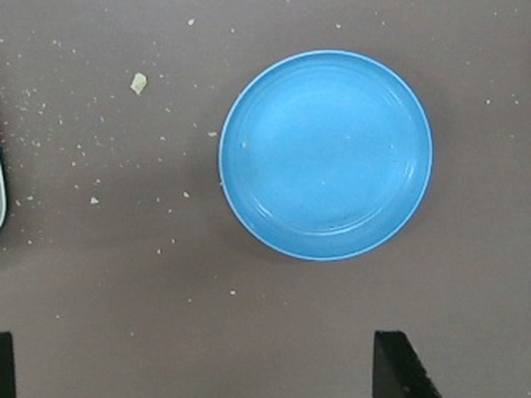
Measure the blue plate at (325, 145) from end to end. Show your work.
Physical size ≈ 19.8 cm
Edges: (220, 154), (431, 154)
Apparent size = 431 − 220 = 211 px
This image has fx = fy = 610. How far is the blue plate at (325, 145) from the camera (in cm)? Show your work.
Depth = focal length × physical size / apparent size = 610 × 19.8 / 211 = 57.2 cm
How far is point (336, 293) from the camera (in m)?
0.606
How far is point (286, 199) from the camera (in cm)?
58.6
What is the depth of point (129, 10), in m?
0.563
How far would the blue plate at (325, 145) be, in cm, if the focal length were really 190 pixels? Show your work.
Depth = focal length × physical size / apparent size = 190 × 19.8 / 211 = 17.8 cm
